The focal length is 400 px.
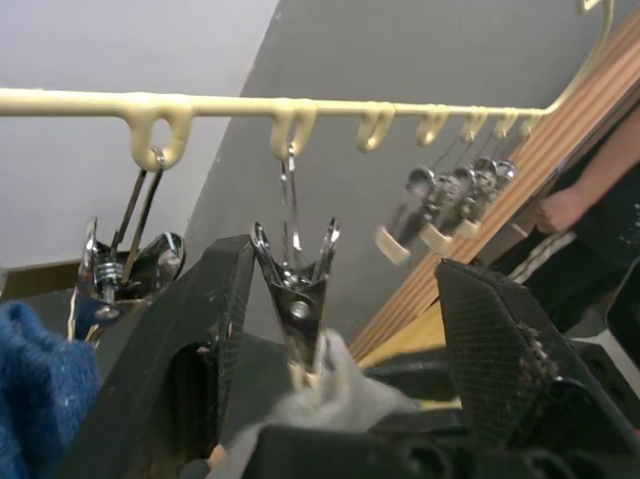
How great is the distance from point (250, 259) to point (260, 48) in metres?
0.96

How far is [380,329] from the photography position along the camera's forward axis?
25.88 inches

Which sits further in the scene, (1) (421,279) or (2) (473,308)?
(1) (421,279)

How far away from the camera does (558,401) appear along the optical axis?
0.06 m

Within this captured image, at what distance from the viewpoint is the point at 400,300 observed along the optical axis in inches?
23.88

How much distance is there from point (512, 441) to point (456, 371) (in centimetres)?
2.3

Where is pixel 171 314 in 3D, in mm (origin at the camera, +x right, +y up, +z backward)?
(-25, -13, -69)

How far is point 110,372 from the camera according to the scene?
6.2cm

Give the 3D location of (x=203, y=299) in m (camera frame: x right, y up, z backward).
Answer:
(-0.021, -0.011, -0.072)

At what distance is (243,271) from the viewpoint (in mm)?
86

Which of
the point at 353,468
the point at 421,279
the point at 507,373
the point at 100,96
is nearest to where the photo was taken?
the point at 353,468

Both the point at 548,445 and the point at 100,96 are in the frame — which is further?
the point at 100,96

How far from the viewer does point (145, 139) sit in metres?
0.11

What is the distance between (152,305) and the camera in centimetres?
7.5

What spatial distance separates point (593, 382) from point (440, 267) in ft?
0.17

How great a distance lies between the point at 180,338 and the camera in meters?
0.06
